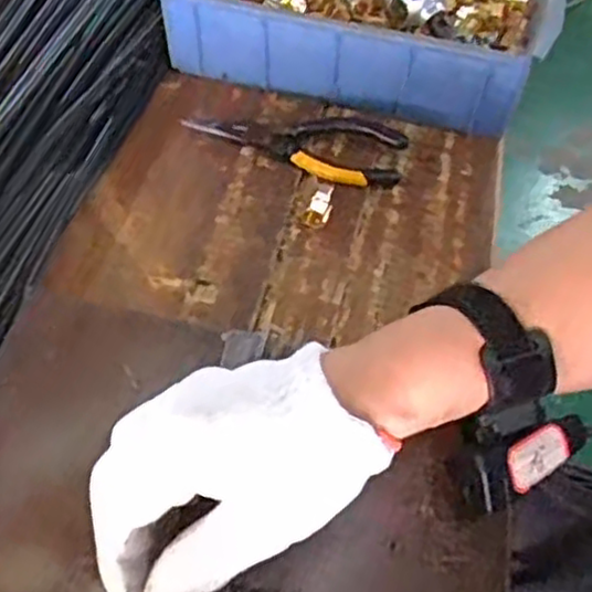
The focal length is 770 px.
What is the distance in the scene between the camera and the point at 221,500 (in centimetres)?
34.7

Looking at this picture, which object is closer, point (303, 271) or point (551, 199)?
point (303, 271)

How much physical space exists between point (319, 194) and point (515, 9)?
0.23 metres

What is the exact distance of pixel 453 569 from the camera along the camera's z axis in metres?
0.40

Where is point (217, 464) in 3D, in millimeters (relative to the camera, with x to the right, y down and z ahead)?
(-34, 73, 344)

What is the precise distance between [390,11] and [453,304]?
0.29 m

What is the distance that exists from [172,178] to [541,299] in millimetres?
293

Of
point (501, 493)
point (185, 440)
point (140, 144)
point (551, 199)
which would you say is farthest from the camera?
point (551, 199)

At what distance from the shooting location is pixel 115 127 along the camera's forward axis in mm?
573

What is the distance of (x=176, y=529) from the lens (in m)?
0.35

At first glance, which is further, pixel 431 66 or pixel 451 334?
pixel 431 66

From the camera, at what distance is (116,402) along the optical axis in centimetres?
43.7

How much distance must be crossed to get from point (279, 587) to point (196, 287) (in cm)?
19.5

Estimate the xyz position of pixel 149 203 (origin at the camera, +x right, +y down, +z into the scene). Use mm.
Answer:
(-105, -66, 550)

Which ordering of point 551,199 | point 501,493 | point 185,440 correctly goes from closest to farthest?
point 185,440, point 501,493, point 551,199

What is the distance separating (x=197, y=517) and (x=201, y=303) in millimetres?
176

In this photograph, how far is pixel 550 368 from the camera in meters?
0.37

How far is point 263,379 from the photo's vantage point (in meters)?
0.36

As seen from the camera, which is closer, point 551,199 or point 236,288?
point 236,288

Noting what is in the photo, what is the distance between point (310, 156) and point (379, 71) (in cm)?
8.4

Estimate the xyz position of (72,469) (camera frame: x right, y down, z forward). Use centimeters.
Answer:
(-11.9, 9.2, 41.9)

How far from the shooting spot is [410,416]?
355 mm

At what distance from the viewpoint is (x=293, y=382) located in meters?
0.35
